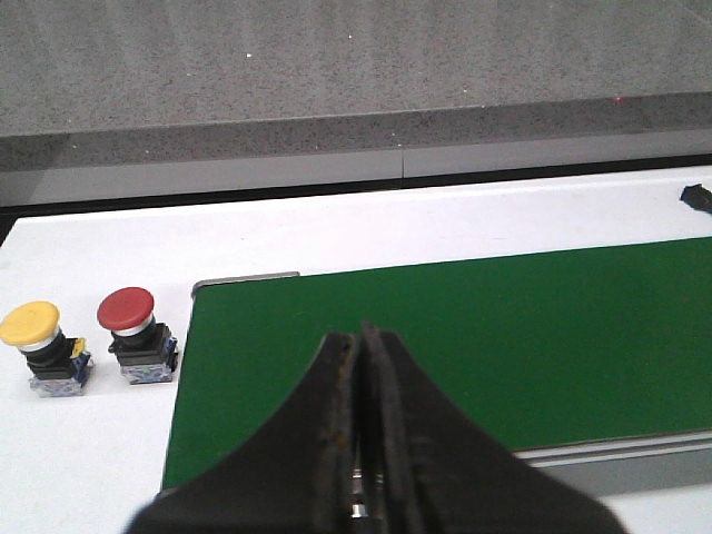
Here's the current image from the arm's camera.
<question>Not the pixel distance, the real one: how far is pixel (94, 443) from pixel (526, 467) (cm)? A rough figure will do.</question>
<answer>My estimate is 40 centimeters.</answer>
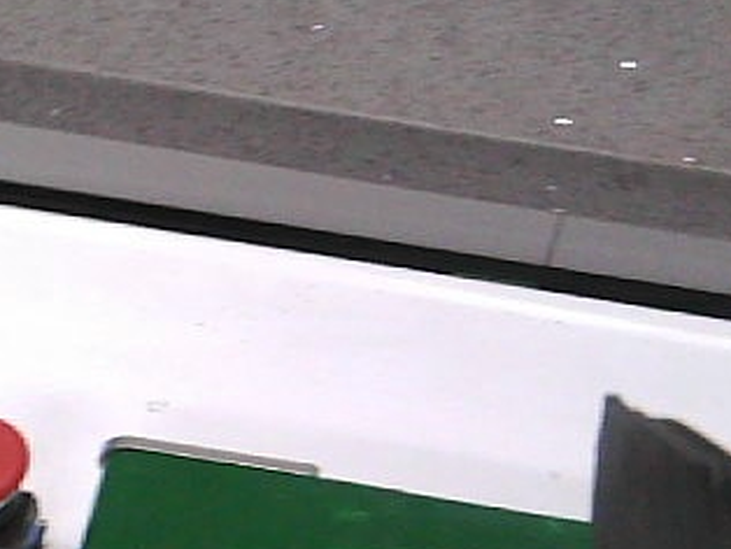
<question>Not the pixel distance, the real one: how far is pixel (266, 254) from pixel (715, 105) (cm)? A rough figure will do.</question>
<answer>My estimate is 24 centimeters.</answer>
